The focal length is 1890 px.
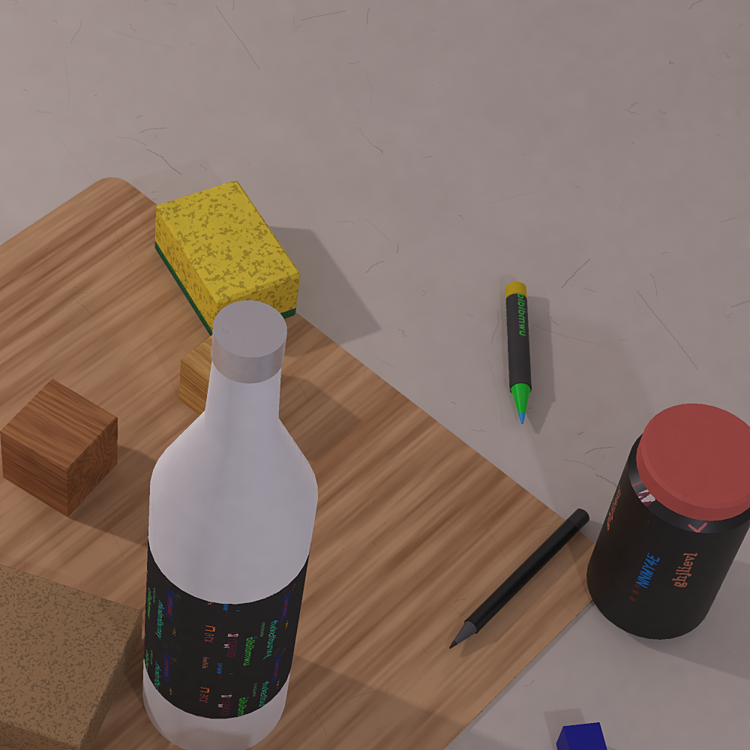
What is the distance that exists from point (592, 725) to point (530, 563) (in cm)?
10.8

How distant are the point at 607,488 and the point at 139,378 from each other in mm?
284

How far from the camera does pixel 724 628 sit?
3.484 feet

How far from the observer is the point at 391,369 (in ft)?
3.774

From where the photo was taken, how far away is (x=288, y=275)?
1133 mm

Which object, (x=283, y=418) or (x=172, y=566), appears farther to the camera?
(x=283, y=418)

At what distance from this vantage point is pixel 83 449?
3.380 ft

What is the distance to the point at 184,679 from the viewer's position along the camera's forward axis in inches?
36.25

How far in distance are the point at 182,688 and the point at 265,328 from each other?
0.243 m

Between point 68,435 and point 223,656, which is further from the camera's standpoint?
point 68,435

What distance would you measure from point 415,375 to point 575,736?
26.2cm

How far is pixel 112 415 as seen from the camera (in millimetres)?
1046

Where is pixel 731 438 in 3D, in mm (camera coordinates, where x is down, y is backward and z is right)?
(33, -975, 184)

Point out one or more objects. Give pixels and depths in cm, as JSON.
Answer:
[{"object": "jar", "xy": [673, 522], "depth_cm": 96.1}, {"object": "sponge", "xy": [224, 253], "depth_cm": 113.8}]

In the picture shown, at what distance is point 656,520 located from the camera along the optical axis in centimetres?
96.6

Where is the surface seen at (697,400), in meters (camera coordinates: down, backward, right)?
(0.015, -1.163, 0.198)

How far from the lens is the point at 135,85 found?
1.277 m

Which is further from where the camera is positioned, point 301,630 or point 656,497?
point 301,630
